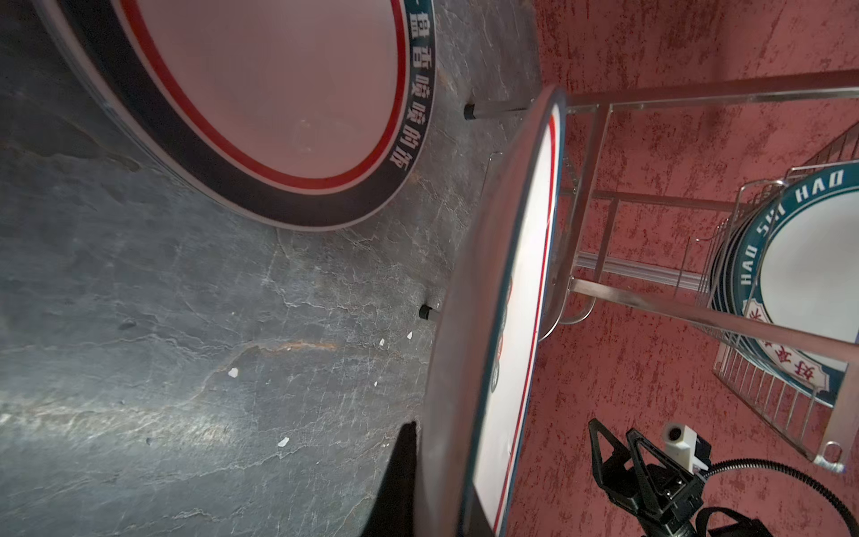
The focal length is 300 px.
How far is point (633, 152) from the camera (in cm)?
60.0
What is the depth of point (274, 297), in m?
0.210
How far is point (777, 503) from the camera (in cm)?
60.9
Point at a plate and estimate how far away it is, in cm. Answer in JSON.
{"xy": [275, 99], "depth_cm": 15.4}
